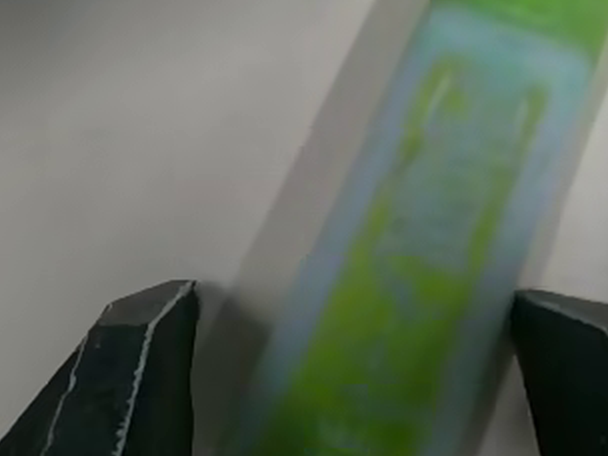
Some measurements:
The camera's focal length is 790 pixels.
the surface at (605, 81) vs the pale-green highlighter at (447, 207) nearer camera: The pale-green highlighter at (447, 207).
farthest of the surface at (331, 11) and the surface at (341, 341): The surface at (331, 11).
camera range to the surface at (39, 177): 12.1 centimetres.
